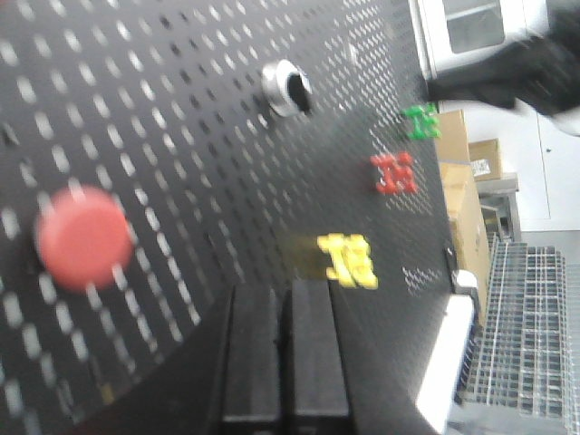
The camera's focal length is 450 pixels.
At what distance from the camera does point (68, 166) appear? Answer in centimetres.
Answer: In this image, the depth of point (68, 166) is roughly 19.8cm.
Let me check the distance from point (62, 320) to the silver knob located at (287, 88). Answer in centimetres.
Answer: The vector from point (62, 320) to the silver knob located at (287, 88) has a length of 21.2cm.
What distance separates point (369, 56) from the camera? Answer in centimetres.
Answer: Seen from the camera, point (369, 56) lies at a depth of 52.1cm.
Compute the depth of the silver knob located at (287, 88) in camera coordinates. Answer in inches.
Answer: The distance from the camera to the silver knob located at (287, 88) is 12.8in.
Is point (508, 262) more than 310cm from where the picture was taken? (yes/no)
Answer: no
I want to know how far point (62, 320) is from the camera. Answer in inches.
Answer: In camera coordinates, point (62, 320) has a depth of 7.7in.
